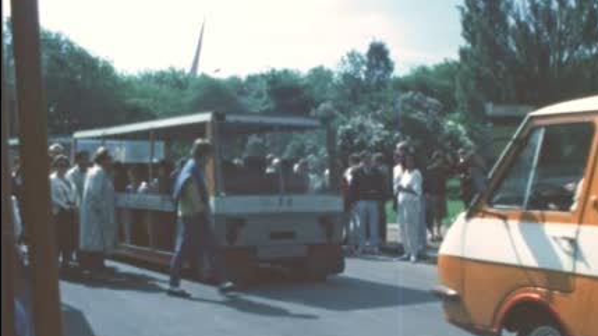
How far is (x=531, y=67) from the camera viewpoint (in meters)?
2.53

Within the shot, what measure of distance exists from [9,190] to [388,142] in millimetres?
3203

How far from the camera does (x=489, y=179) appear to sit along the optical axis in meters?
3.80

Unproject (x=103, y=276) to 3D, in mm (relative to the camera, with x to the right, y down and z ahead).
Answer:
(-2180, 1216, 8924)

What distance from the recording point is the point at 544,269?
3501 mm

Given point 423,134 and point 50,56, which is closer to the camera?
point 50,56

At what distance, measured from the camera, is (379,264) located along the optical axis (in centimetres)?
1014

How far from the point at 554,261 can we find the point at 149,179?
22.8ft

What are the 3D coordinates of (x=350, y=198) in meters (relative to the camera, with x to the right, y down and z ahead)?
(0.71, 0.42, 10.87)

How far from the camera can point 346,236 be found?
457 inches

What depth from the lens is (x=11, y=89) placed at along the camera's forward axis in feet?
3.99

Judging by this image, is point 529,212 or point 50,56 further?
point 529,212

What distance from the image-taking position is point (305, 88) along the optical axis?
148 inches

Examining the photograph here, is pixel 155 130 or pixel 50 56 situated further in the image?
pixel 155 130

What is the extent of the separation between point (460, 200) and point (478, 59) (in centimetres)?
181

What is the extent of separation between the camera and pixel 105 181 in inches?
345

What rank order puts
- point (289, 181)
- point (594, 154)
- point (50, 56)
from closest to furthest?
1. point (50, 56)
2. point (594, 154)
3. point (289, 181)

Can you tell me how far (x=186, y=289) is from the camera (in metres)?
8.02

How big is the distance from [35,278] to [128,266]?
9456 mm

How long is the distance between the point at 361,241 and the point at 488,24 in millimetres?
8552

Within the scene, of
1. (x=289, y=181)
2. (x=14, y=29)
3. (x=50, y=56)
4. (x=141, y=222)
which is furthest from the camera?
(x=141, y=222)

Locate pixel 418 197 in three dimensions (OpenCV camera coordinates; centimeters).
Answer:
(143, 35, 932)

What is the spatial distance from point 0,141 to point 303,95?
3.03 metres
